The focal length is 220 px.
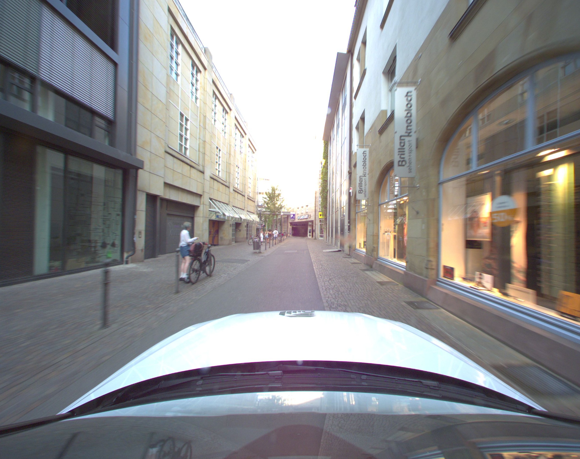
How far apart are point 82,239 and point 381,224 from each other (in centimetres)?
1210

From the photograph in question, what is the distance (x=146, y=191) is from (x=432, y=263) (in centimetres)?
1122

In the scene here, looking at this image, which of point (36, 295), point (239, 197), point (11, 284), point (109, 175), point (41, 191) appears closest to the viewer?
point (36, 295)

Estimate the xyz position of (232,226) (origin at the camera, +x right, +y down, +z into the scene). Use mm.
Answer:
(-6106, -189, 21535)

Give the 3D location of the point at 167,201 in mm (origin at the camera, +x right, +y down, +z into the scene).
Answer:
(-7277, -1504, 12464)

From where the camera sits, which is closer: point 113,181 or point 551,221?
point 551,221

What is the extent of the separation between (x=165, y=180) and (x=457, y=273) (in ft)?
41.7

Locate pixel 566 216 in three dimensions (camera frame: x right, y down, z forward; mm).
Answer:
(3552, -151, 2830)

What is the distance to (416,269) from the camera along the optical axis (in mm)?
5259

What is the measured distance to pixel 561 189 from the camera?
2860 mm

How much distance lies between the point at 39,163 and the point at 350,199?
12.8 m

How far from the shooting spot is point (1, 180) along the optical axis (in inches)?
206

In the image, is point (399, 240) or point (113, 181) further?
point (113, 181)

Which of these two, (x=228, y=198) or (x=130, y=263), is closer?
(x=130, y=263)

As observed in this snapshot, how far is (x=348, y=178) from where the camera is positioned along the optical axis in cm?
1341

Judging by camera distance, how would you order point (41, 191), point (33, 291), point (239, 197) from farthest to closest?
point (239, 197), point (41, 191), point (33, 291)

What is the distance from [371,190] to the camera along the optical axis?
897 cm

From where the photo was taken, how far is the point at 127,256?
28.9ft

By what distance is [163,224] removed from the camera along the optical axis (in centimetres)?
1214

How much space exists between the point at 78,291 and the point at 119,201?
15.9ft

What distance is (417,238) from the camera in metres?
5.16

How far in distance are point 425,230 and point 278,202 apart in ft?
104

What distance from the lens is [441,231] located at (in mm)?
4767
